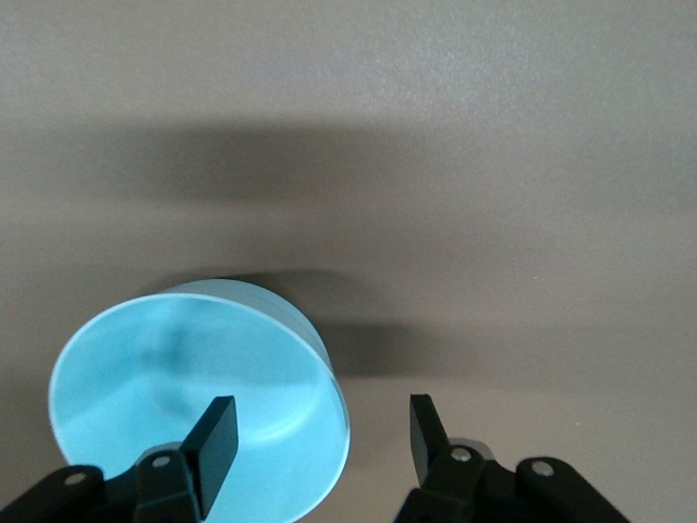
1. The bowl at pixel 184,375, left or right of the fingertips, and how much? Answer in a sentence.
The lateral move that lines the hand up with the bowl at pixel 184,375 is 73 mm to the left.
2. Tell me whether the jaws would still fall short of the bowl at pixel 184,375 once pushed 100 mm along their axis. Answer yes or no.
No.
